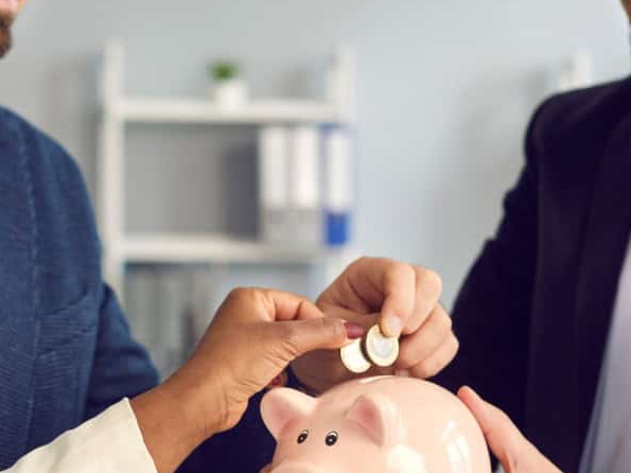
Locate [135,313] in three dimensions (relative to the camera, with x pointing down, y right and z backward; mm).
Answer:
(254, -595, -4075)

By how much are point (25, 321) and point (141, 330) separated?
99.2 inches

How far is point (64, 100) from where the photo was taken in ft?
14.0

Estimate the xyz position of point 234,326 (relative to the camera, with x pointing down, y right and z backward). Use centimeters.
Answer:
(9, -8, -123)

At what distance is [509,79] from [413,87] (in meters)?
0.34

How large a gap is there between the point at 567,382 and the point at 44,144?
0.81 meters

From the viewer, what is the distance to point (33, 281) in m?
1.61

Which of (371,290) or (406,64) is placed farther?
(406,64)

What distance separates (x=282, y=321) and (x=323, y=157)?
2.88 m

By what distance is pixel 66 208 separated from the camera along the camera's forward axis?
175 cm

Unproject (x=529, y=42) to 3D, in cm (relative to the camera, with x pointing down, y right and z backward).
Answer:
(-68, 75, -444)

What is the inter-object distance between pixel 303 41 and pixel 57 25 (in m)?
0.86

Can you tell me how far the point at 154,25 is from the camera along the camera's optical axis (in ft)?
14.1

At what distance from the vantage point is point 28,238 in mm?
1635

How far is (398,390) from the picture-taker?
1.16m

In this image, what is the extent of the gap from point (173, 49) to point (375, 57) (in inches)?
28.1

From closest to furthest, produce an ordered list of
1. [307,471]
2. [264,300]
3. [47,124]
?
1. [307,471]
2. [264,300]
3. [47,124]

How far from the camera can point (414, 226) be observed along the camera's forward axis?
4374mm

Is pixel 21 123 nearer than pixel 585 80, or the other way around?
pixel 21 123

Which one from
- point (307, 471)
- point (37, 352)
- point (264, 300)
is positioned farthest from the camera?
point (37, 352)

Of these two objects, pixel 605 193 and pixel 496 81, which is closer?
pixel 605 193

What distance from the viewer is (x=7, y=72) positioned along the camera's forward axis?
4.24 metres

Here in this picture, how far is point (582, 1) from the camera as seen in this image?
4.45 meters
